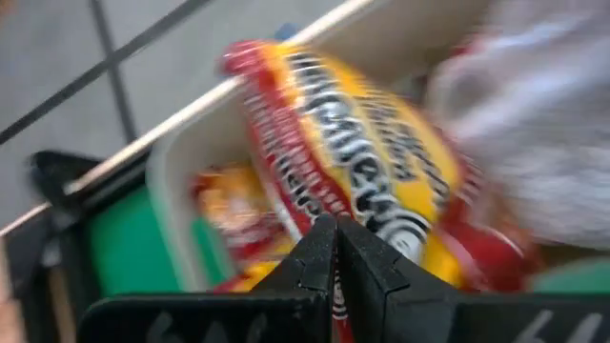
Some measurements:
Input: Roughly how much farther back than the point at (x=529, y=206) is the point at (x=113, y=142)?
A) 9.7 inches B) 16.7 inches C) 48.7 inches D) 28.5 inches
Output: C)
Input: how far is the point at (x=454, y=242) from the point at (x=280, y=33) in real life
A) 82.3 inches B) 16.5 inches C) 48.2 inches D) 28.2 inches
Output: C)
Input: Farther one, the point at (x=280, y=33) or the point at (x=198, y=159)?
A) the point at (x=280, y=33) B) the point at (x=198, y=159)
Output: A)
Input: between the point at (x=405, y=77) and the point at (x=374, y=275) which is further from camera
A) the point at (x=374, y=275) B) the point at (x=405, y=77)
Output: B)
